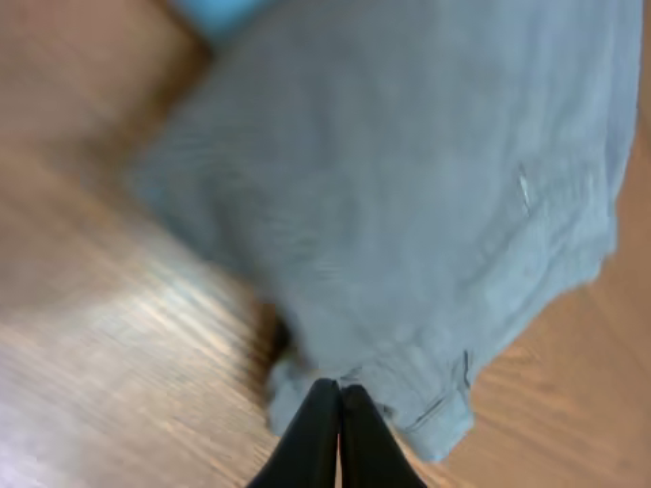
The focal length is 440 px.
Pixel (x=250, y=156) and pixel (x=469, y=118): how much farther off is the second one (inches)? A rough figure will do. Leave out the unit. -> 1
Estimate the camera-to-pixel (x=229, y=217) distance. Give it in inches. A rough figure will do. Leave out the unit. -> 7
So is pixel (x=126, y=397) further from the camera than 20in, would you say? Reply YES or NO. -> NO
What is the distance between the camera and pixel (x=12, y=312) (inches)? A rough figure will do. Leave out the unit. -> 8
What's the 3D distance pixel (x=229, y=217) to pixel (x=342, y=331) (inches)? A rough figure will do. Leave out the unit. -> 3
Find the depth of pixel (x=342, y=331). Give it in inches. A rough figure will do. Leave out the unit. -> 8
